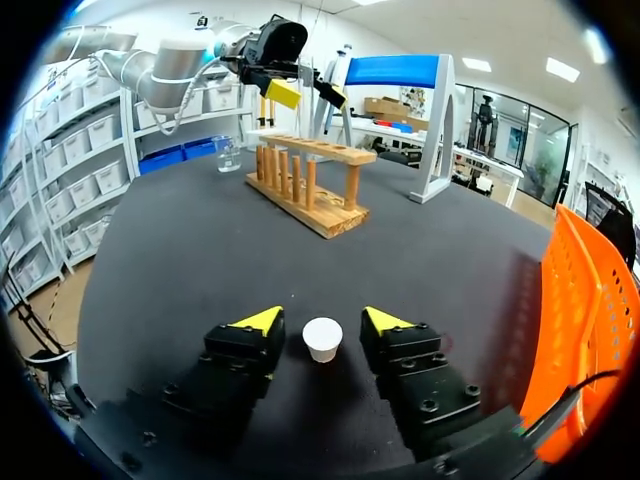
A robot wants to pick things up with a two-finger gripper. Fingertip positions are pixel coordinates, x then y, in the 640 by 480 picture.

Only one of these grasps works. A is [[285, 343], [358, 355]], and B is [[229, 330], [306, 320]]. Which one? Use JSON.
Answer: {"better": "A", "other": "misses"}

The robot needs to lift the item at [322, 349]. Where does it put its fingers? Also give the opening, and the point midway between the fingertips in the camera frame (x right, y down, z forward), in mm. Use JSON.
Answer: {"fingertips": [[288, 345], [355, 348]], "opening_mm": 42, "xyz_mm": [-1, 69, 115]}

